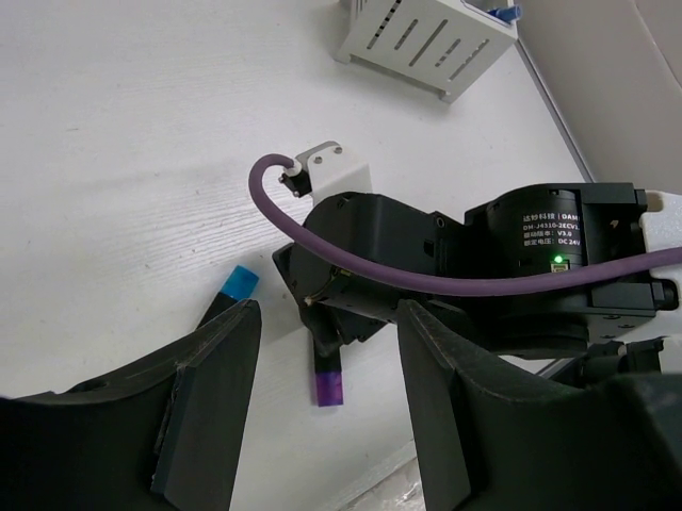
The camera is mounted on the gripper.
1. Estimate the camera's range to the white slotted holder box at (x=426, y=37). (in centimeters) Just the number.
50.4
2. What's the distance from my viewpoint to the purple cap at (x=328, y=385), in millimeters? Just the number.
400
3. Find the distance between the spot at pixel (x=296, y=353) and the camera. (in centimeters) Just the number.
41.1
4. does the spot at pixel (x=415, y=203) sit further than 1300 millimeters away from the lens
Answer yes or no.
No.
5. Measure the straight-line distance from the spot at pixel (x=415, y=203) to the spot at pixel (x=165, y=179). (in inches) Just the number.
11.5
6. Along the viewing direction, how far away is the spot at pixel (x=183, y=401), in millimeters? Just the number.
79
